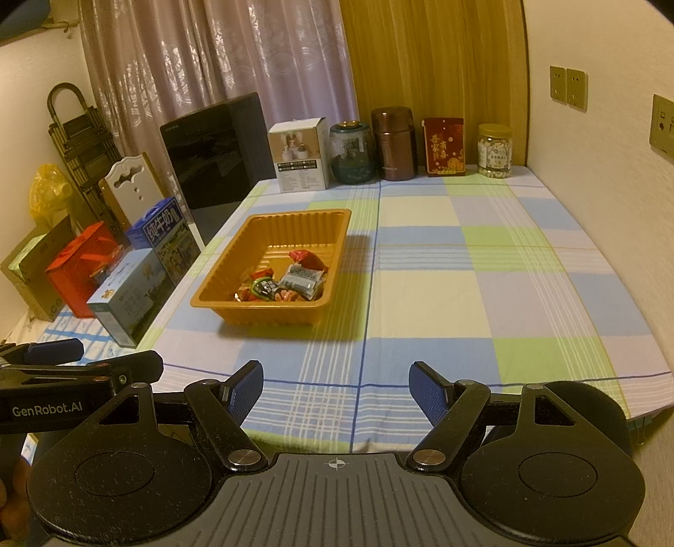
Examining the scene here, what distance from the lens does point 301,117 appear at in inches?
62.80

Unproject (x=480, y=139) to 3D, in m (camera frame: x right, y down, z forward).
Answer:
(0.391, -0.409, 0.717)

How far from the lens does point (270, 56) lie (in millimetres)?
1338

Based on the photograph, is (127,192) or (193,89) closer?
(127,192)

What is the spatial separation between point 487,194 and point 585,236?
268mm

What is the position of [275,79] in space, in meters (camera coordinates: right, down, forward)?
(-0.333, -1.158, 1.424)

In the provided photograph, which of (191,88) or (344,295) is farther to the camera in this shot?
(191,88)

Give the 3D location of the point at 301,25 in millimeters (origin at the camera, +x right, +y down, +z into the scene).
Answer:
(-180, -1384, 1196)

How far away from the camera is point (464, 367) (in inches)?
13.94

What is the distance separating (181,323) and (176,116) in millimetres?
1746

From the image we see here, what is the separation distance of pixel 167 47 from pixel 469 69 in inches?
68.04

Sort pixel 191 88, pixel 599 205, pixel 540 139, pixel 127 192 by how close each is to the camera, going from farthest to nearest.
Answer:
pixel 191 88 → pixel 127 192 → pixel 540 139 → pixel 599 205

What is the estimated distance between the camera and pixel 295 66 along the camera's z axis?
138.3cm

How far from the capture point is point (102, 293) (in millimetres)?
766

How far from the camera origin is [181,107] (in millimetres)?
1533

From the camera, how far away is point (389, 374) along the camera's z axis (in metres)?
0.371

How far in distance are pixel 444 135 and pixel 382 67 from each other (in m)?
0.255

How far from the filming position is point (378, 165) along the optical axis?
0.825 metres

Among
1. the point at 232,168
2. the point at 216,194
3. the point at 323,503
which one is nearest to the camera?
the point at 323,503

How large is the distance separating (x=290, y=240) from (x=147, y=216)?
668 mm

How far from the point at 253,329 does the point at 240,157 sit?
0.764 metres

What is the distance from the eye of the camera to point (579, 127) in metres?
0.452

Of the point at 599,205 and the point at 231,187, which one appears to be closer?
the point at 599,205
